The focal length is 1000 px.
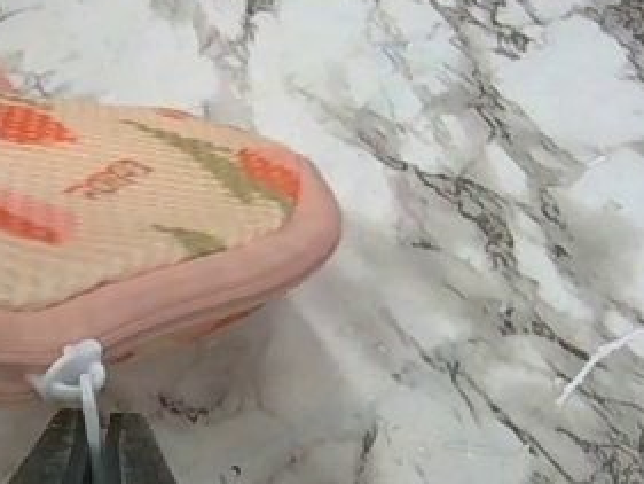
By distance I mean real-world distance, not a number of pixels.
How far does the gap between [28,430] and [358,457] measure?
91 millimetres

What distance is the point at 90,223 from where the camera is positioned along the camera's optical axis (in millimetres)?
149

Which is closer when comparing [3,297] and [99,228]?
[3,297]

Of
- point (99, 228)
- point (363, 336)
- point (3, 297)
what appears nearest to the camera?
point (3, 297)

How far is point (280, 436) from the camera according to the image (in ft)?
0.852

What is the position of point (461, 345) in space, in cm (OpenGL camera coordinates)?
(3.6, -2.8, -27.3)

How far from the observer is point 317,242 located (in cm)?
17.2

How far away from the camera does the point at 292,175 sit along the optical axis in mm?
187

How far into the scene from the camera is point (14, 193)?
0.152 m

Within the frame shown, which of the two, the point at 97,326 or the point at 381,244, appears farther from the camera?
the point at 381,244

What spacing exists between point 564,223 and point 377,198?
5.3cm

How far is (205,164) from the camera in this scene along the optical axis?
6.95 inches

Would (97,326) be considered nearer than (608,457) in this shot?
Yes

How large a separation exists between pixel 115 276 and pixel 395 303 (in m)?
0.152

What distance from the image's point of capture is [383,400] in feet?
0.867

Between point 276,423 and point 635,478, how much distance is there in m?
0.087

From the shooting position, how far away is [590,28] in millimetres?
341

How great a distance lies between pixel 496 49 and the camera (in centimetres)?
33.9

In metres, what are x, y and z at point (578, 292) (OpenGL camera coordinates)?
(0.067, -0.014, -0.280)

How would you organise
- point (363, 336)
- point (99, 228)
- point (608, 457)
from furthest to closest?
point (363, 336)
point (608, 457)
point (99, 228)

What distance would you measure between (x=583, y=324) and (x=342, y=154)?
9.0 centimetres

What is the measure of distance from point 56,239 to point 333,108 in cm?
19.6

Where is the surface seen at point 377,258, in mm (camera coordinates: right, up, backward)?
(15, -5, -293)
